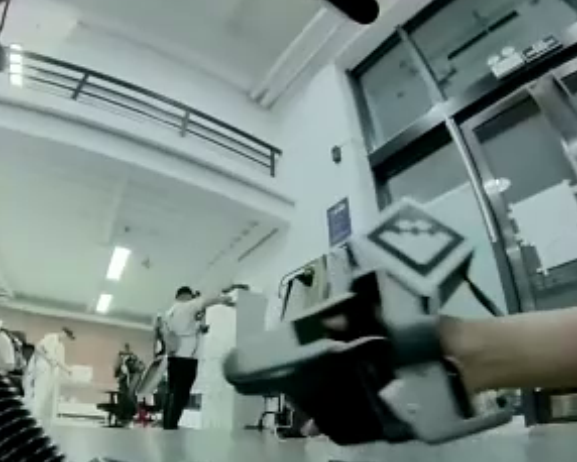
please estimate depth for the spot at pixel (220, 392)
9.3 ft

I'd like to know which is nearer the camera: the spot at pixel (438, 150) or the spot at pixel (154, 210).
the spot at pixel (438, 150)

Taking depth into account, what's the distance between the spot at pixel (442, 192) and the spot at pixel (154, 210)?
10.7 ft

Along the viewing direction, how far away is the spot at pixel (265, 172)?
14.2 ft

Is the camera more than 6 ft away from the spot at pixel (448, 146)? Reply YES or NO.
YES

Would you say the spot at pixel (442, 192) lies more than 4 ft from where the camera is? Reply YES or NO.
YES

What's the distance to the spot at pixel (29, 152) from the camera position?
8.5 ft

